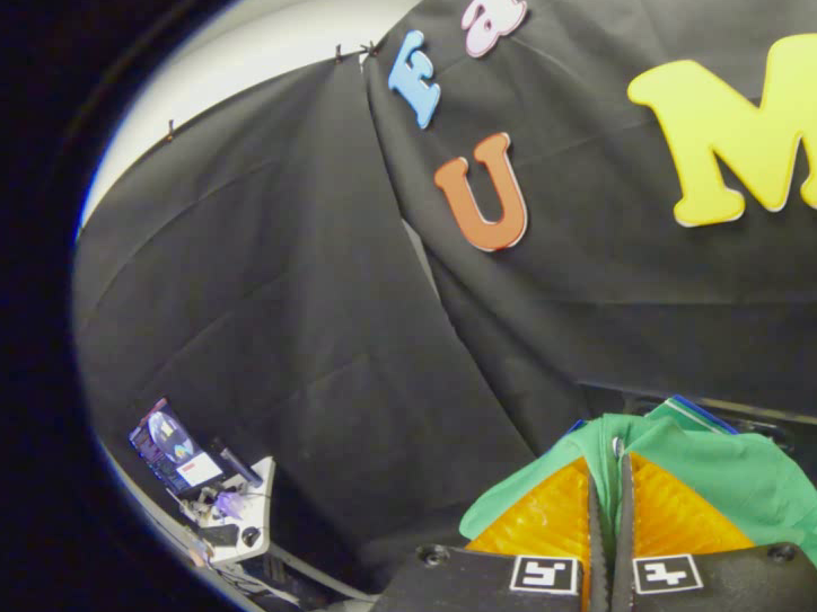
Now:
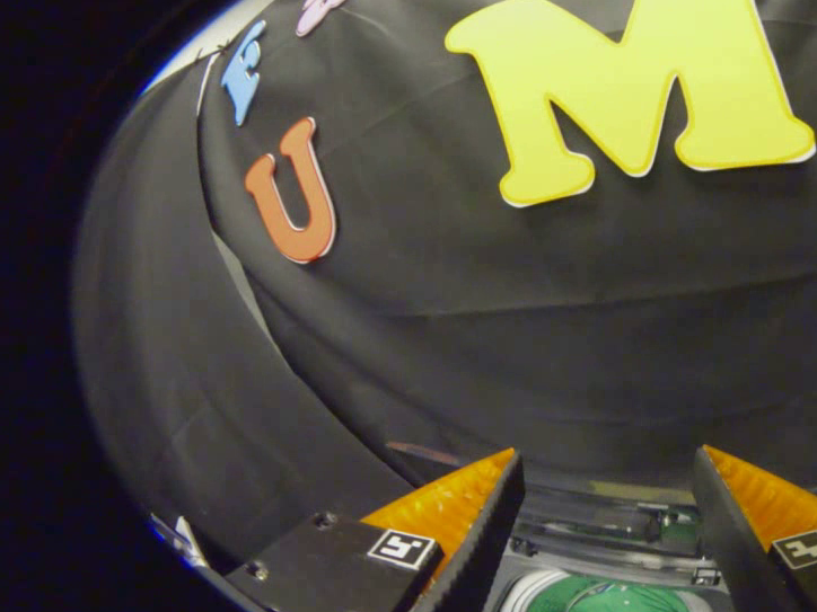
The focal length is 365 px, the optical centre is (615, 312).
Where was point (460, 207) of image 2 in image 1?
[639, 222]
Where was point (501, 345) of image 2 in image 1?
[658, 332]
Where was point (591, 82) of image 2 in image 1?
[741, 138]
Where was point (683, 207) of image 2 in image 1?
[806, 234]
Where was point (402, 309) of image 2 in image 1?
[578, 296]
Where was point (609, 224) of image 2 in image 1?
[752, 244]
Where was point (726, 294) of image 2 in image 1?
out of view
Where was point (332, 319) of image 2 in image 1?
[504, 300]
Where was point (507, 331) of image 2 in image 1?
[665, 321]
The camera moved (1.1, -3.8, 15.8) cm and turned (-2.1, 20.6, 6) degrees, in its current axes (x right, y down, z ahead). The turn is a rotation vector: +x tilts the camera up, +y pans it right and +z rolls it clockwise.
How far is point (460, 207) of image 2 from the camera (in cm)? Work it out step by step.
Match in image 1: (639, 222)
Lens distortion: too large to triangulate
Depth ≈ 42.3 cm
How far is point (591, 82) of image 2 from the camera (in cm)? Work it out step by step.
Match in image 1: (741, 138)
Lens distortion: too large to triangulate
Depth ≈ 30.2 cm
